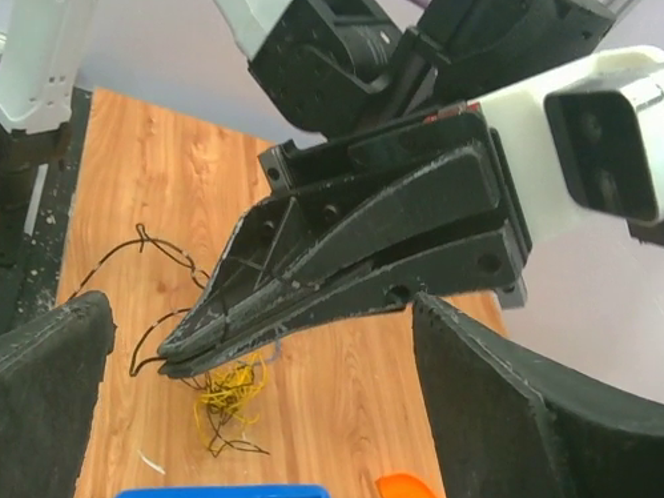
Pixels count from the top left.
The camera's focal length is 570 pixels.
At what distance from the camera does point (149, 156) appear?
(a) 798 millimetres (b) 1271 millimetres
a
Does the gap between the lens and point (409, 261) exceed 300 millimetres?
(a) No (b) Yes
a
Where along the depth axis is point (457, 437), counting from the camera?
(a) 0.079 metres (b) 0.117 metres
b
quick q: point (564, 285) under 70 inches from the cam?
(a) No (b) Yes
b
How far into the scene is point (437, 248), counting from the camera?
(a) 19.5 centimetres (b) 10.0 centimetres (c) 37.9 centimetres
a
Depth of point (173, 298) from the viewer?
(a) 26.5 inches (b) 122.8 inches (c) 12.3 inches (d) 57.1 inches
a
